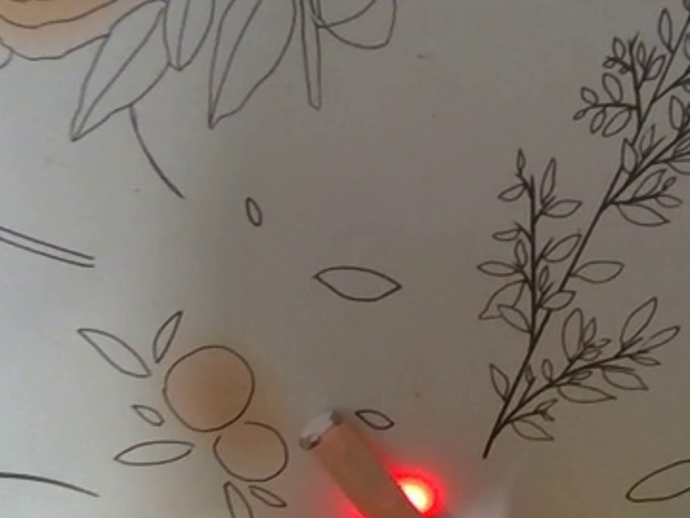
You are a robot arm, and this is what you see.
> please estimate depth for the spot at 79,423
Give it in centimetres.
10.1 cm
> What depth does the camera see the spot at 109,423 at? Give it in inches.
3.9 in
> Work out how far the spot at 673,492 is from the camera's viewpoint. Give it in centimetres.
8.8 cm
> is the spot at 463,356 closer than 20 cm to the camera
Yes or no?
Yes
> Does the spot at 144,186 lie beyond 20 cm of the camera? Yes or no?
No
